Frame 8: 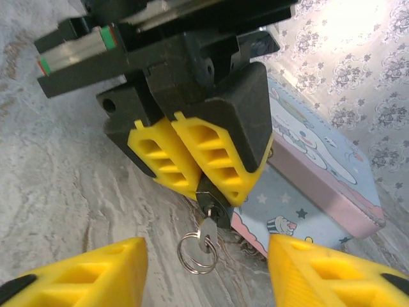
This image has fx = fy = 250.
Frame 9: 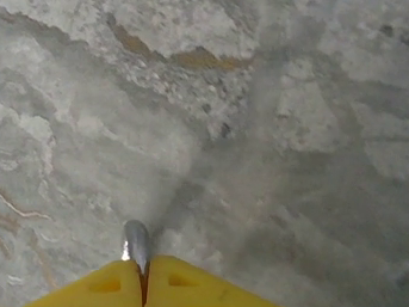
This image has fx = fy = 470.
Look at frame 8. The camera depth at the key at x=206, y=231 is 11.7 cm.
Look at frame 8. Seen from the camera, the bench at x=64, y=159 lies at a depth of 15.6 cm.
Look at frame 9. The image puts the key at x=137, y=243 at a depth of 12.0 cm.
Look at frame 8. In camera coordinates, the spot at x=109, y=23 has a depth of 8.2 cm.
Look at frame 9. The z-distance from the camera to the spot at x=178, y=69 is 11.1 cm.
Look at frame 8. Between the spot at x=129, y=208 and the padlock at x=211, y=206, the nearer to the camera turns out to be the padlock at x=211, y=206.
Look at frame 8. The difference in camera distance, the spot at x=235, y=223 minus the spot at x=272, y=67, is -43.0 cm.
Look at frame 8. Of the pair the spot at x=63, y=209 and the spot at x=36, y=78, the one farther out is the spot at x=36, y=78.
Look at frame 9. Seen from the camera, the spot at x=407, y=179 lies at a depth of 9.7 cm.
